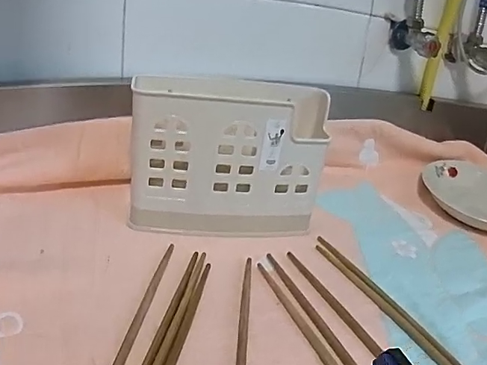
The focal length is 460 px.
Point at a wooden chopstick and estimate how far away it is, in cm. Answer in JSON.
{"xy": [157, 278], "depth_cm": 39.5}
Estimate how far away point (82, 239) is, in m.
0.437
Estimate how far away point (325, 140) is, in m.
0.426
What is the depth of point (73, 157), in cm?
50.9
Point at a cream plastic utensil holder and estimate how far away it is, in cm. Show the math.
Location: (227, 157)
Opposite edges: (132, 153), (324, 160)
Size in the image = √((324 − 132)² + (160 − 153)²) = 192 px
Actual size ≈ 18.7 cm
Distance from the camera = focal length × actual size ÷ size in the image = 460 × 18.7 ÷ 192 = 44.8 cm
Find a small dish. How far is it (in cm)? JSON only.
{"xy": [480, 197], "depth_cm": 57.5}
